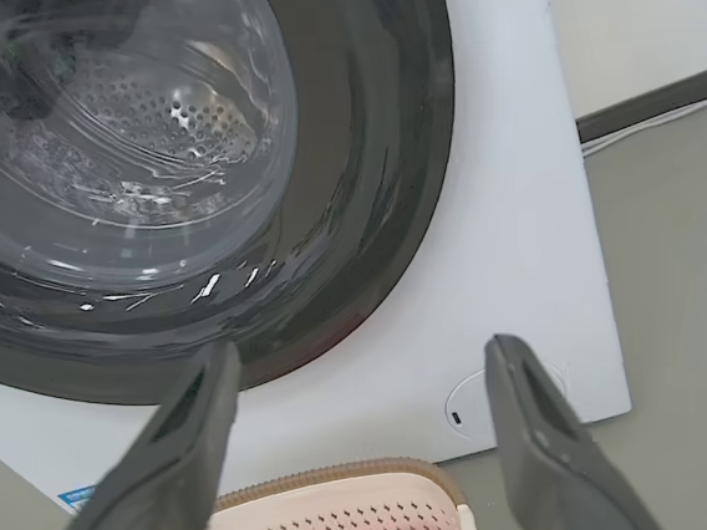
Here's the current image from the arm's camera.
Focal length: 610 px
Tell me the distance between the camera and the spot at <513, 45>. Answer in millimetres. 401 millimetres
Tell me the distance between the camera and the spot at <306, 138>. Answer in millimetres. 424 millimetres
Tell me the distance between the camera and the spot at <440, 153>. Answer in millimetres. 422 millimetres
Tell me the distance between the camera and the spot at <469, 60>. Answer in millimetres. 406 millimetres
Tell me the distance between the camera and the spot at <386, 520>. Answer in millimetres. 528 millimetres
